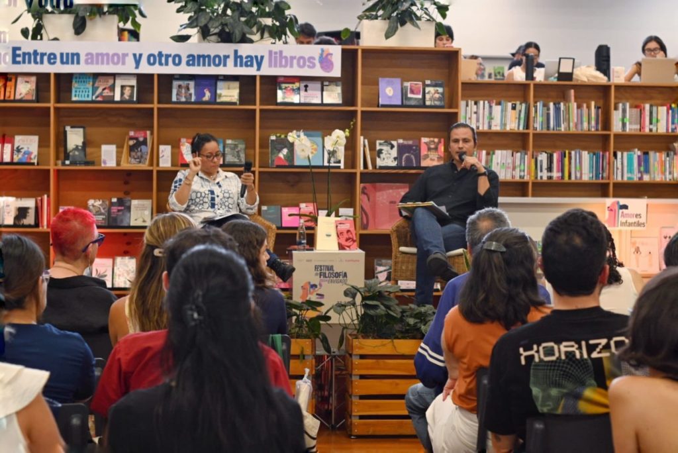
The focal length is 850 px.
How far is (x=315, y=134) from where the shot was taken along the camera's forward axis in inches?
263

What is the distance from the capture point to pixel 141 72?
621 cm

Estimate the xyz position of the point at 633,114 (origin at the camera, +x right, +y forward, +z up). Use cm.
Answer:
(270, 778, 103)

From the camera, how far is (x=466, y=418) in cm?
255

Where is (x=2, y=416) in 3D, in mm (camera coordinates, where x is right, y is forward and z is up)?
(-589, 1487, -332)

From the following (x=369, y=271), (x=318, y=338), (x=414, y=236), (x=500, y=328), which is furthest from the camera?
(x=369, y=271)

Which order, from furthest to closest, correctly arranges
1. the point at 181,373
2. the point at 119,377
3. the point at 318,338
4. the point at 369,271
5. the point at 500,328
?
the point at 369,271
the point at 318,338
the point at 500,328
the point at 119,377
the point at 181,373

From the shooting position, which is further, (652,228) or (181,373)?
(652,228)

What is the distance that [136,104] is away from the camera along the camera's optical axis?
6.48 metres

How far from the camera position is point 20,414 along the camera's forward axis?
5.01ft

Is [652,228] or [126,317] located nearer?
[126,317]

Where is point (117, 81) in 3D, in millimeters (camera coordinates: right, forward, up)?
(-1696, 6504, 1113)

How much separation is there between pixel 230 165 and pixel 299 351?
101 inches

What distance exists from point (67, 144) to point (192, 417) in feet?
18.4

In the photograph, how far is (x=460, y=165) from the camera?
5.90 m

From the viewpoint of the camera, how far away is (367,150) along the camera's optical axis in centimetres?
660

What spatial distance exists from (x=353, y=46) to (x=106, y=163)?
2.09 m

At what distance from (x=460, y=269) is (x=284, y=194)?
181 cm

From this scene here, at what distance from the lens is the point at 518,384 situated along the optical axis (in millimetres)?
1957

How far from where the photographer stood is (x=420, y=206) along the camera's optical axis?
5562 millimetres

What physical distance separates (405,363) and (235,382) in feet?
9.86

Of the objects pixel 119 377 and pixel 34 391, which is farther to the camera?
pixel 119 377

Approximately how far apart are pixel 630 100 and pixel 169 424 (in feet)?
24.0
